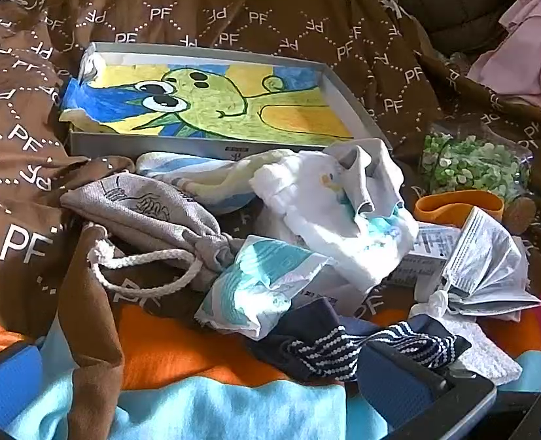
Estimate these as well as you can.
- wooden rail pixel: Can't see any wooden rail.
- camera depth of the spot at (157, 91): 62.0cm.
- the spot at (267, 216) to the crumpled white garment at pixel (331, 195) straight line: 5.3cm.
- the grey tray at pixel (220, 54) depth: 69.6cm.
